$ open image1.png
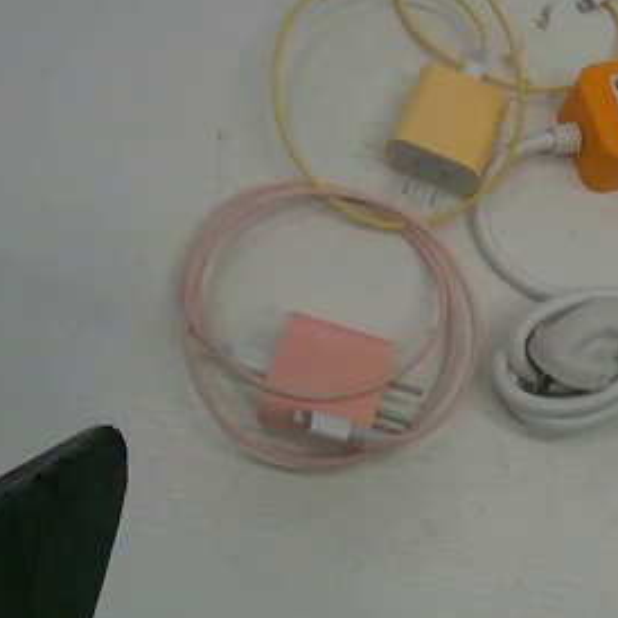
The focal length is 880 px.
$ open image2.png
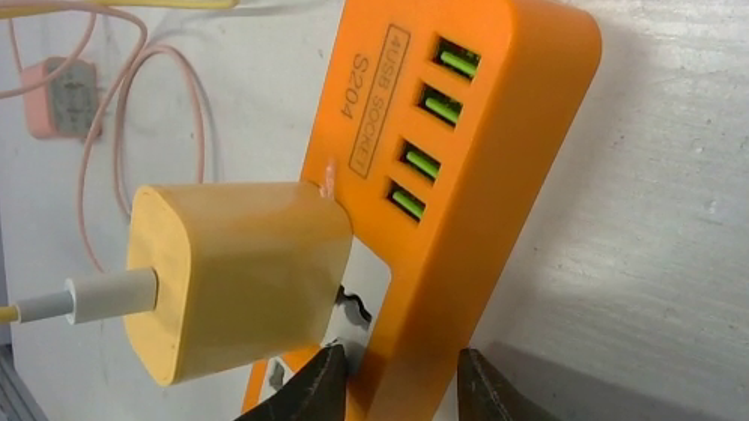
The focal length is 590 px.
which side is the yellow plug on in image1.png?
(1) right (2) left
1

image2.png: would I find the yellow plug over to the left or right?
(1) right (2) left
2

